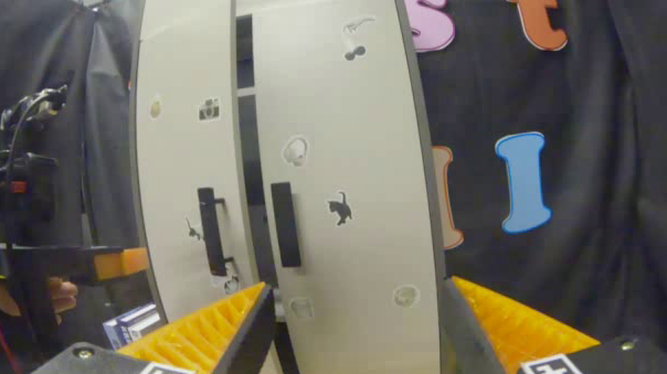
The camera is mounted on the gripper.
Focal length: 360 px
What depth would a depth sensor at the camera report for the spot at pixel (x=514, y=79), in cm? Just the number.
87.5
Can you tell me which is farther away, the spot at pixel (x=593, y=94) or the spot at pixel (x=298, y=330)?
spot at pixel (x=593, y=94)
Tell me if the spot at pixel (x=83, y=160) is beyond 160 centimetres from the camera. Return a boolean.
false
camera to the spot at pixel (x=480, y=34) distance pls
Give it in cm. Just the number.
87.7
